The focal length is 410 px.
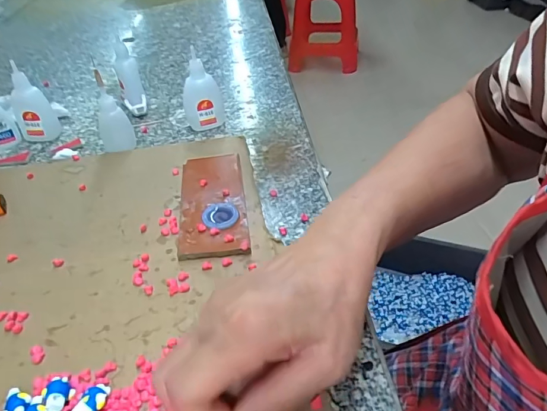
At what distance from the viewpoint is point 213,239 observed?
1.090 feet

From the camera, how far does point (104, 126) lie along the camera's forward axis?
446mm

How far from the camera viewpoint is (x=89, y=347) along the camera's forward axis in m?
0.271

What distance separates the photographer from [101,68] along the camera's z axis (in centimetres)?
67.7

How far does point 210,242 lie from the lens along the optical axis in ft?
1.083

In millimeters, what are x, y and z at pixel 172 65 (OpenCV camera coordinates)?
(-162, -225, 660)

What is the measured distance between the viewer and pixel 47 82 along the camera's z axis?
626 millimetres

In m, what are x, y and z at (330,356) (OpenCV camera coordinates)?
(0.028, 0.074, 0.201)

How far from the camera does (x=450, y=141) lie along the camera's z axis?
29.6cm

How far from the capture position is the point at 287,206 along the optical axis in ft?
1.232

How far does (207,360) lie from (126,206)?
0.228 metres

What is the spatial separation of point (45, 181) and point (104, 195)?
0.076m

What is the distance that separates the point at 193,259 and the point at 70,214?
143 millimetres

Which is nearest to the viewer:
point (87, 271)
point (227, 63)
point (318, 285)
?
point (318, 285)

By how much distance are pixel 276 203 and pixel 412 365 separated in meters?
0.192

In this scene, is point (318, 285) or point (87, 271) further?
point (87, 271)

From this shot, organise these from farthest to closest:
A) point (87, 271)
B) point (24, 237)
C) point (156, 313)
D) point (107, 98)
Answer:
point (107, 98)
point (24, 237)
point (87, 271)
point (156, 313)

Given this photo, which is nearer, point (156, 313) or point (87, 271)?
point (156, 313)

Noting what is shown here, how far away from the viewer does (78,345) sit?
273 mm

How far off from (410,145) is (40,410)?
0.289m

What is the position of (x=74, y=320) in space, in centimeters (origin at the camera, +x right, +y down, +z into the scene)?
(-14.0, 8.1, 28.9)

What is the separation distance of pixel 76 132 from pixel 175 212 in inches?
9.18

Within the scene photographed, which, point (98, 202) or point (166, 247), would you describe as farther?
point (98, 202)
